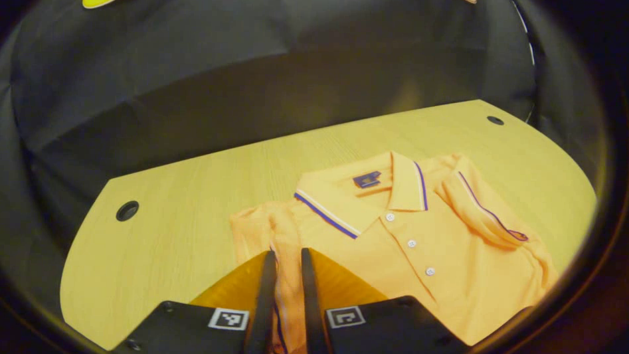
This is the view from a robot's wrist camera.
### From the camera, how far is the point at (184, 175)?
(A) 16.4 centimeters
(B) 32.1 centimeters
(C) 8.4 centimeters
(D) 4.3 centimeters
B

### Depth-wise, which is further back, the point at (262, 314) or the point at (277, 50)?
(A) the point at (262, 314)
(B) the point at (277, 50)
B

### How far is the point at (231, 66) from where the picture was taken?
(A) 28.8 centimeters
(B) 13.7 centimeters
A

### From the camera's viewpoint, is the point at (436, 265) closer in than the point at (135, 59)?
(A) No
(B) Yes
B

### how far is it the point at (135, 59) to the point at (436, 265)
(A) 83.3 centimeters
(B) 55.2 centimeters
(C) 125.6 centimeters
B

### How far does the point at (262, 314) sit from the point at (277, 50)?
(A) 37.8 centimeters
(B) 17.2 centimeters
A

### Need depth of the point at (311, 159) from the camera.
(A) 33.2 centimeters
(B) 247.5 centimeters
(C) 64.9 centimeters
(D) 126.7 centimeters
A

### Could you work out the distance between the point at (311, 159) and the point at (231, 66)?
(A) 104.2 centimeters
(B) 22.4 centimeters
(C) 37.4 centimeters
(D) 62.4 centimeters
B

